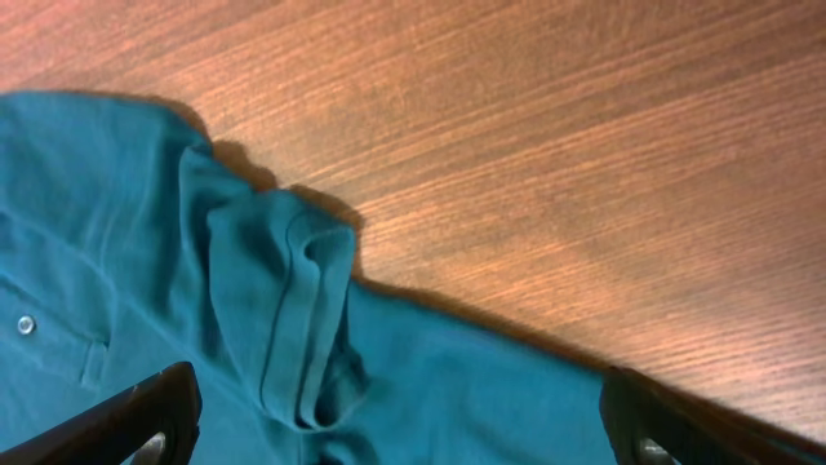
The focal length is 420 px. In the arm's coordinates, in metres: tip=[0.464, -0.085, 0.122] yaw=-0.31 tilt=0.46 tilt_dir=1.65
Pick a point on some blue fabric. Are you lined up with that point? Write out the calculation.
Blue fabric: pixel (171, 266)
Where the gripper would land: (456, 295)
Gap right in the image ≈ -0.171 m
Gap up in the image ≈ 0.011 m
Image right, in the arm's axes = (cos(yaw), sin(yaw)) = (cos(-0.31), sin(-0.31)) = (0.952, -0.305)
Image up, in the arm's axes = (-sin(yaw), cos(yaw)) = (0.305, 0.952)
Move = gap right × image right + gap up × image up = -0.171 × (0.952, -0.305) + 0.011 × (0.305, 0.952) = (-0.159, 0.063) m
Goal = tip + move = (0.464, -0.085) + (-0.159, 0.063) = (0.305, -0.022) m
Length of the move = √((-0.159)² + 0.063²) = 0.171 m
Lined up (within 0.02 m)? 0.171 ≥ 0.02, so no
